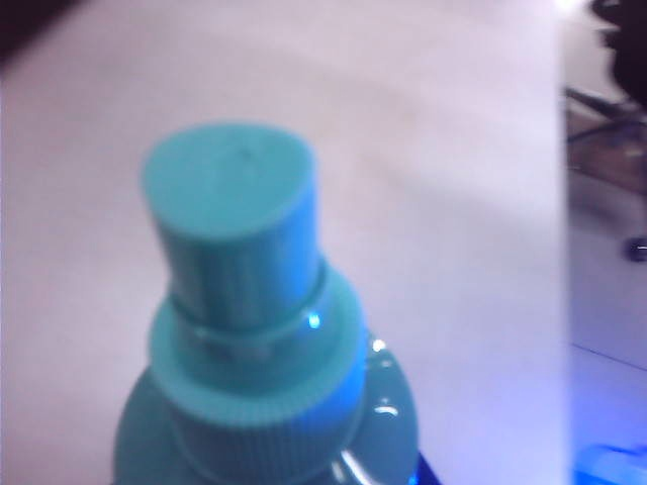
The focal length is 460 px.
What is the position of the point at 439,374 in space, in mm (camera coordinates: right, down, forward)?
(48, 58, 205)

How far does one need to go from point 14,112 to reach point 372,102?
19.8 centimetres

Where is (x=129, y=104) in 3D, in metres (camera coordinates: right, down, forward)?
(-0.111, -0.076, 0.253)

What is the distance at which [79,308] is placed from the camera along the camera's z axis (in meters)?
0.191

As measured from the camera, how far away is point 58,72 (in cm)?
25.5

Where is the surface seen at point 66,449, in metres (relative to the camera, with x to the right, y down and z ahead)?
(-0.095, 0.074, 0.164)

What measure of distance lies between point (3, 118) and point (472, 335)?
0.841 feet

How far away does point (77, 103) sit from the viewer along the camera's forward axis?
246mm

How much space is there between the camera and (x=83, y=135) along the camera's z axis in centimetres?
23.6

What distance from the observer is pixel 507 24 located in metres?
0.375

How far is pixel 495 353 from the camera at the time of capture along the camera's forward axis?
0.710ft

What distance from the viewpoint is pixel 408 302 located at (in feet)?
0.728

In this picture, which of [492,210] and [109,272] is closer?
[109,272]

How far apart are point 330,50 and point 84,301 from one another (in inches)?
8.71

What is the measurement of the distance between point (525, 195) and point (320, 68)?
15.2 cm

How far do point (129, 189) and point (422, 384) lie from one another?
0.166 metres

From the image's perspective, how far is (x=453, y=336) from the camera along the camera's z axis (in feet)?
0.711

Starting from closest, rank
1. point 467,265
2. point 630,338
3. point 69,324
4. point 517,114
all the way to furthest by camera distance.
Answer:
1. point 69,324
2. point 467,265
3. point 517,114
4. point 630,338

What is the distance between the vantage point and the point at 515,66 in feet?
1.134

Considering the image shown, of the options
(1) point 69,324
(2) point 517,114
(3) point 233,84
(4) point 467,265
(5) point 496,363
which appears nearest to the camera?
(1) point 69,324

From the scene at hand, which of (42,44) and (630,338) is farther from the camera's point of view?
(630,338)

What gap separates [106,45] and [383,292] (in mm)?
218

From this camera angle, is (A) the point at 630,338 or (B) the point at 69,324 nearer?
(B) the point at 69,324
